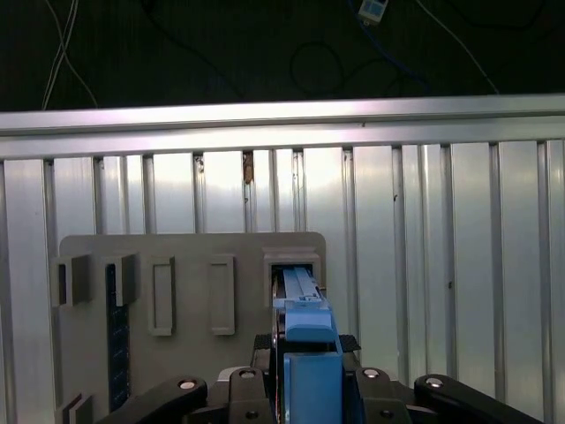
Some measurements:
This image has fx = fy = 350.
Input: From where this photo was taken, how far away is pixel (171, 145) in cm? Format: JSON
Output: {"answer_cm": 27.8}
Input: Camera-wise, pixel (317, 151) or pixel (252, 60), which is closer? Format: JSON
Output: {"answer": "pixel (317, 151)"}
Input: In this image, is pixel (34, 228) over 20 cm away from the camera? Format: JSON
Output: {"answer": true}
